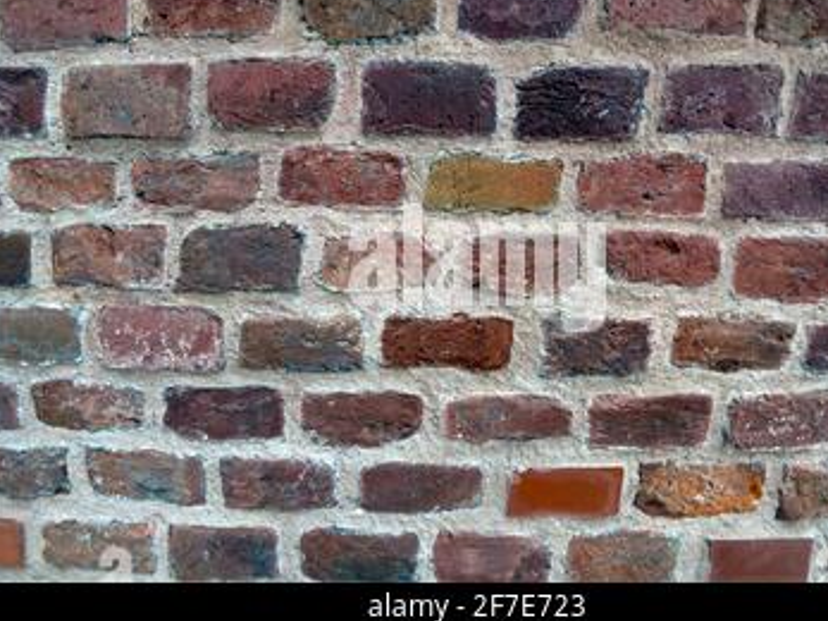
### From where this photo was taken, how far away is the weathered brick at [822, 192]?
Approx. 992 mm

### What's the camera depth reading for the brown brick at [650, 421]?
Approx. 1041 mm

### Calculate the distance from point [631, 302] to the weathered brick at [822, 192].
Approx. 193 mm

### what is distance of point [101, 414] to the camera
Approx. 1036 mm

### More than 1800 mm between the camera and point [187, 149]?
No

